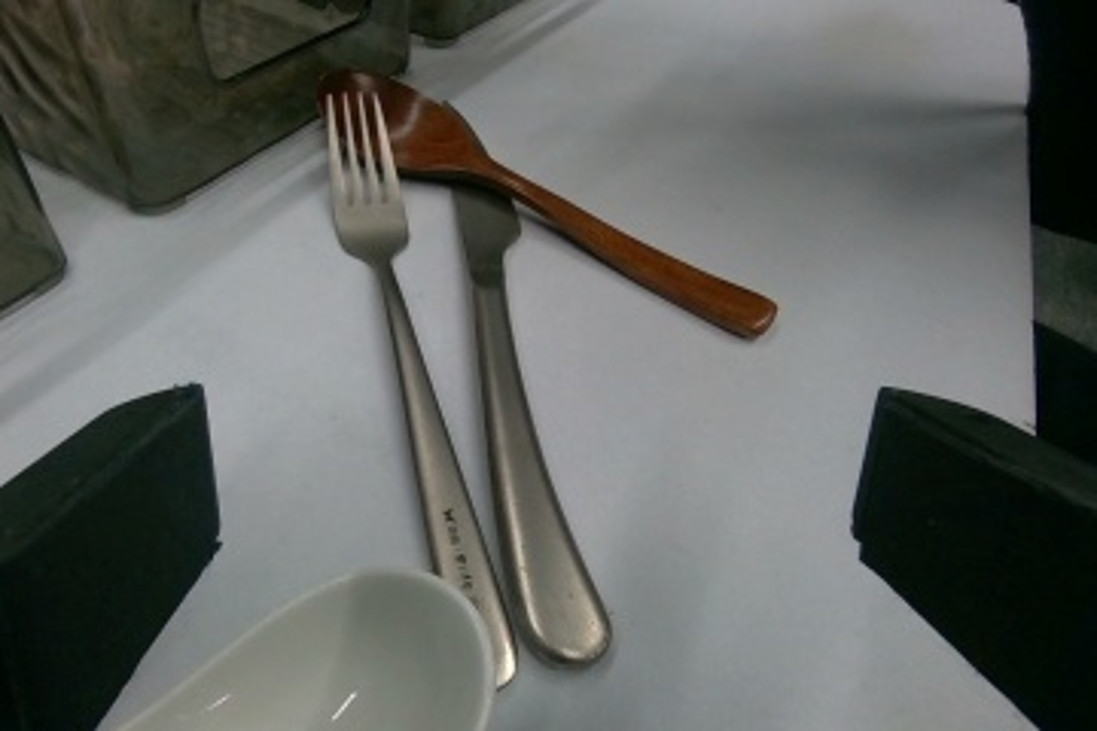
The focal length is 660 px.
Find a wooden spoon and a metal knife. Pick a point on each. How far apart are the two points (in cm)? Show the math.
Wooden spoon: at (437, 144), depth ≈ 24.0 cm
Metal knife: at (559, 607), depth ≈ 13.7 cm
Offset across the image ≈ 13.4 cm
Depth offset = 24.0 - 13.7 = 10.3 cm
Total distance = √(offset across the image² + depth offset²) = √(13.4² + 10.3²) = 16.9 cm
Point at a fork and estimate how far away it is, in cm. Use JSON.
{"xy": [370, 217], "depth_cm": 22.0}
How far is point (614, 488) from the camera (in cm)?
16.3
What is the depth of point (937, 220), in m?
0.257
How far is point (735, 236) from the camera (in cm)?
23.9
